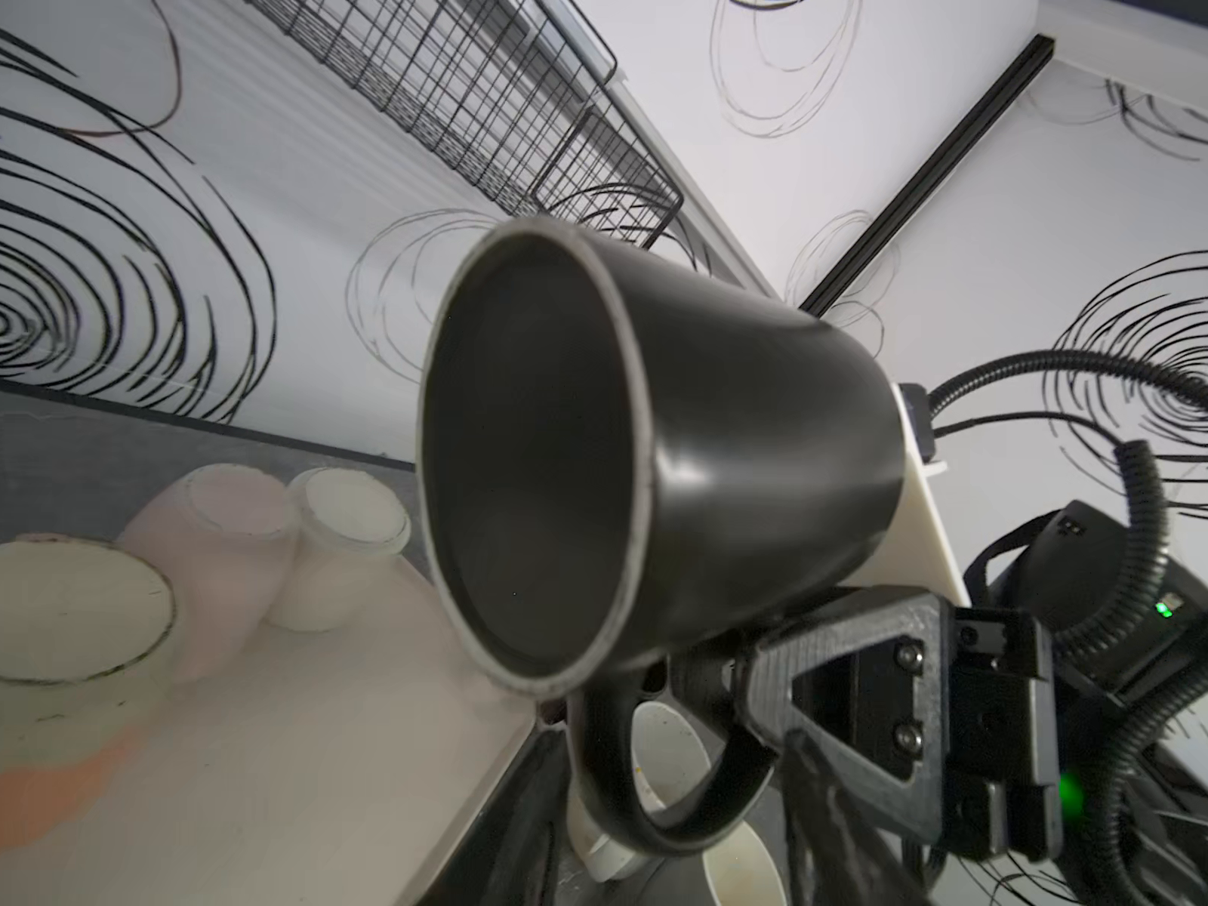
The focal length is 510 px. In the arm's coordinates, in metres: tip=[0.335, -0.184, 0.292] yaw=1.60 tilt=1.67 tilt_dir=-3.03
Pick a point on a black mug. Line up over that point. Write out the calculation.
Black mug: pixel (662, 432)
Where the gripper would land: (620, 804)
Error right in the picture ≈ -0.040 m, ignoring height (the point only appears right of the landing spot because of the viewpoint)
Error up in the picture ≈ -0.005 m, ignoring height (the point only appears above the landing spot because of the viewpoint)
Picture right, in the arm's axes = (cos(yaw), sin(yaw)) = (cos(1.60), sin(1.60)) = (-0.029, 1.000)
Picture up, in the arm's axes = (-sin(yaw), cos(yaw)) = (-1.000, -0.029)
Move = error right × picture right + error up × picture up = -0.040 × (-0.029, 1.000) + (-0.005) × (-1.000, -0.029) = (0.006, -0.040) m
New position = tip + move = (0.335, -0.184) + (0.006, -0.040) = (0.341, -0.224) m
Length of the move = √(0.006² + (-0.040)²) = 0.040 m
Lined up to begin with (within 0.02 m)? 0.040 ≥ 0.02, so no
